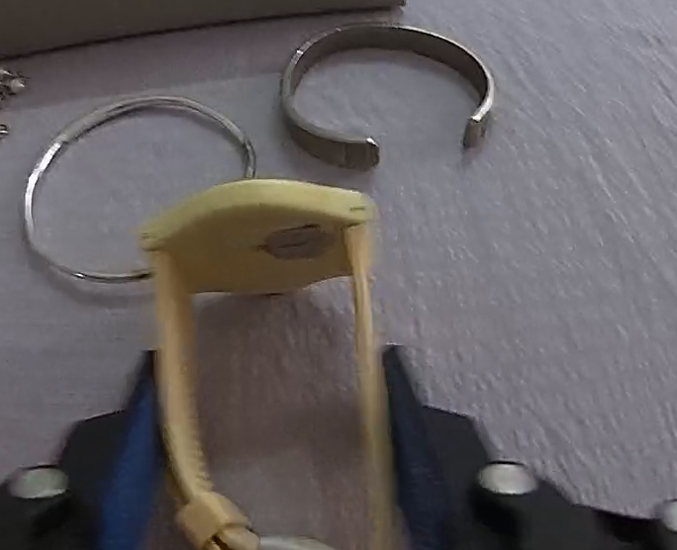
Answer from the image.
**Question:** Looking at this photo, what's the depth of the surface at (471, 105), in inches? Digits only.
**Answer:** 7.3

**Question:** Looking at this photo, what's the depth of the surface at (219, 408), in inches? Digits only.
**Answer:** 5.1

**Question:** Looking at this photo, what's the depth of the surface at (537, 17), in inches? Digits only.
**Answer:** 8.5

